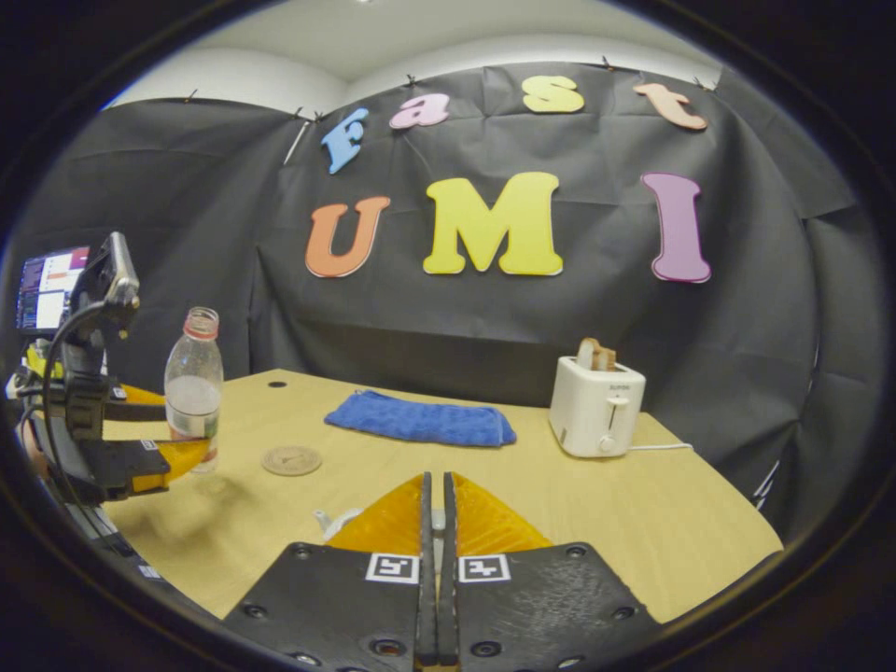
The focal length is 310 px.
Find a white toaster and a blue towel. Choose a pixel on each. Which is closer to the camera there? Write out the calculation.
White toaster: pixel (593, 406), depth: about 44.4 cm
Blue towel: pixel (415, 420), depth: about 57.7 cm
Compare the depths: 44.4 < 57.7
Answer: white toaster
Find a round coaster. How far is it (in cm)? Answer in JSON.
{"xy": [290, 459], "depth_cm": 40.5}
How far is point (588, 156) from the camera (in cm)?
55.7
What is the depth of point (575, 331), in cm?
67.1
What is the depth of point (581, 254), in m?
0.62
